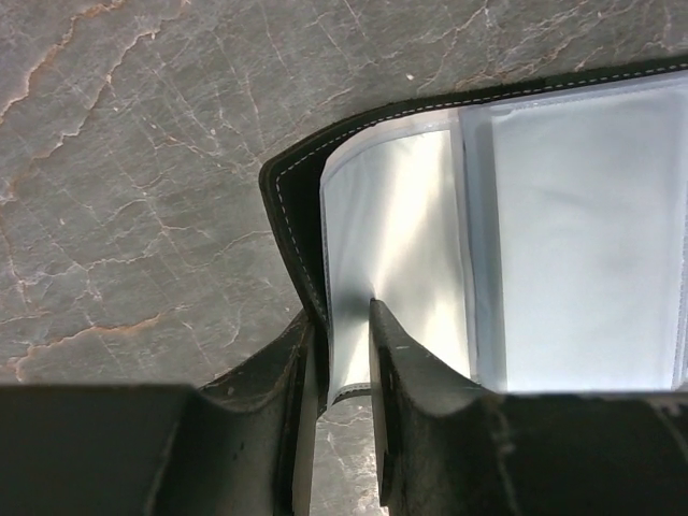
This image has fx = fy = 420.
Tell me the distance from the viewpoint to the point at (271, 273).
15.8 cm
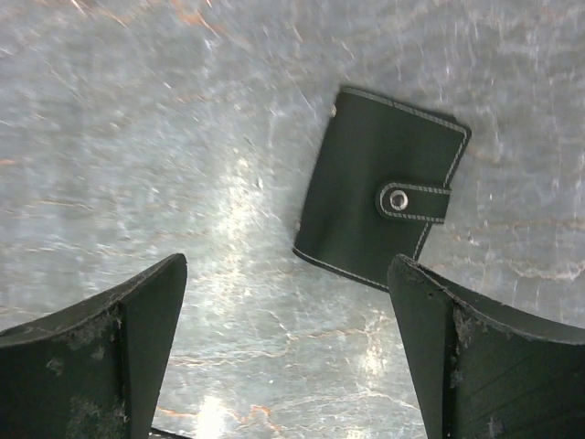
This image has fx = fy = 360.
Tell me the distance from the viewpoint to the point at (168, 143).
24.1 cm
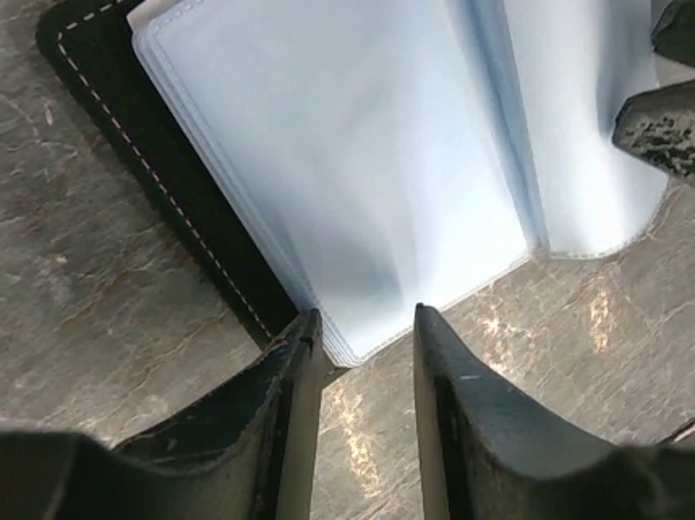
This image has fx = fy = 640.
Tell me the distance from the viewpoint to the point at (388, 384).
17.8 cm
